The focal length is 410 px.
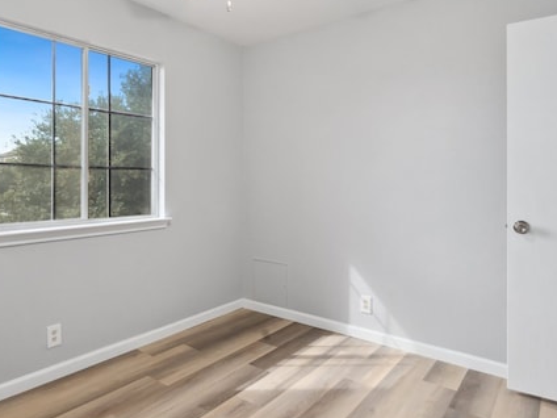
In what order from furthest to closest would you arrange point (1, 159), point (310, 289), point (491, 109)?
point (310, 289) → point (491, 109) → point (1, 159)

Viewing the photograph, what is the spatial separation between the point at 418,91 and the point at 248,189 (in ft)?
5.31

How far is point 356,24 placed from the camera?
3025mm

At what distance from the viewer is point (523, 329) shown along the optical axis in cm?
239

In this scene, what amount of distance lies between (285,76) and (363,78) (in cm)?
69

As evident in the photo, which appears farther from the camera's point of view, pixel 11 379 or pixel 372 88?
pixel 372 88

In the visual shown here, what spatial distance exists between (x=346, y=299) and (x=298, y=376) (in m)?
0.84

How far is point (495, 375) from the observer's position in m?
2.66

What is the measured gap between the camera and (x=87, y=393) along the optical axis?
7.29 ft

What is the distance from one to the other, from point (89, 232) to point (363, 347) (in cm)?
202

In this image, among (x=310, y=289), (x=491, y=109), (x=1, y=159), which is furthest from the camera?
(x=310, y=289)

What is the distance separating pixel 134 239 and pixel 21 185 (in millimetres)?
826

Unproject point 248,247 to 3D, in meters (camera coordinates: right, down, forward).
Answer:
(-0.28, 0.35, 3.76)

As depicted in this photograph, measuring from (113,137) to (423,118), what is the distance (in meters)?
2.10

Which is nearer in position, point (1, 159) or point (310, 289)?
point (1, 159)

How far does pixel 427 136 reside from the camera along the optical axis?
2803mm

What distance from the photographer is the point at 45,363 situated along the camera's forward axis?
2302 mm

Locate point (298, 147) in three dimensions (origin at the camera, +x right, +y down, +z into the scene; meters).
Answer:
(0.16, -0.51, 3.39)

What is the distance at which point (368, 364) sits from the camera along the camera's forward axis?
108 inches

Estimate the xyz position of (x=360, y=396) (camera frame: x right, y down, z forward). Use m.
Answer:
(0.43, 1.01, 2.35)

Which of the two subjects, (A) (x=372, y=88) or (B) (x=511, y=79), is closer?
(B) (x=511, y=79)

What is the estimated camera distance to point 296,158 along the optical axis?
3.41m

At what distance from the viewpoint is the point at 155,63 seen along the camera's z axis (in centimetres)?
291
